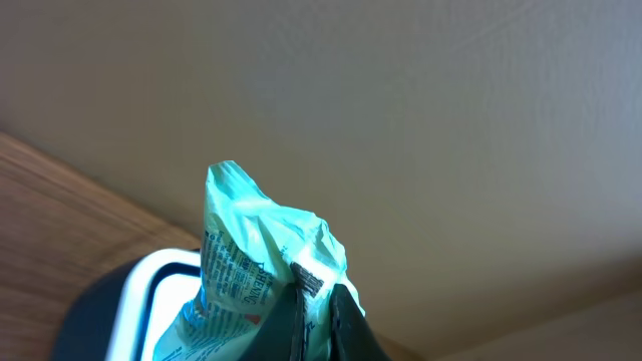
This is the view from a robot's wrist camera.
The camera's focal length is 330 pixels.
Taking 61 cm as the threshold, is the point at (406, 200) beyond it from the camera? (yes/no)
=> no
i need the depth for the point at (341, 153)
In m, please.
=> roughly 0.272 m
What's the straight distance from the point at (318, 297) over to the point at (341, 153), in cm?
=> roughly 19.6 cm
